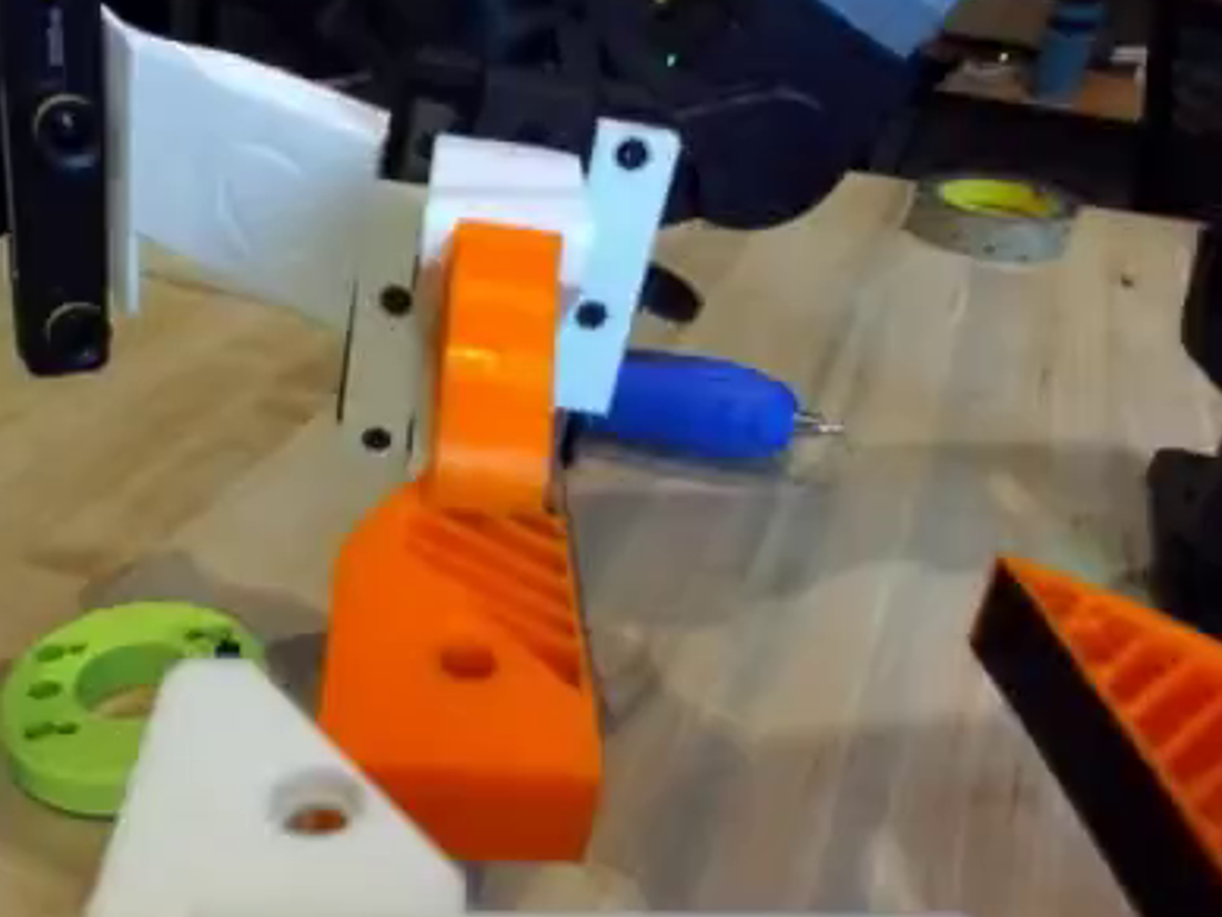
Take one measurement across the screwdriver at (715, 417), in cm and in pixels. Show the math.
Physical size ≈ 4.5 cm
Edges: (709, 457), (726, 361)
Size in pixels = sqrt((726 - 709)^2 + (457 - 361)^2) = 97 px
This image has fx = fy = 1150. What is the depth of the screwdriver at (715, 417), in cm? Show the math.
Distance from the camera = focal length * physical size / size in pixels = 1150 * 4.5 / 97 = 53.4 cm
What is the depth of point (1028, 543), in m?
0.50
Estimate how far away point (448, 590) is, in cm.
17.1
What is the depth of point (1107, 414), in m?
0.59
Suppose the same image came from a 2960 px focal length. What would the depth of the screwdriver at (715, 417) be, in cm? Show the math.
Distance from the camera = focal length * physical size / size in pixels = 2960 * 4.5 / 97 = 137.3 cm
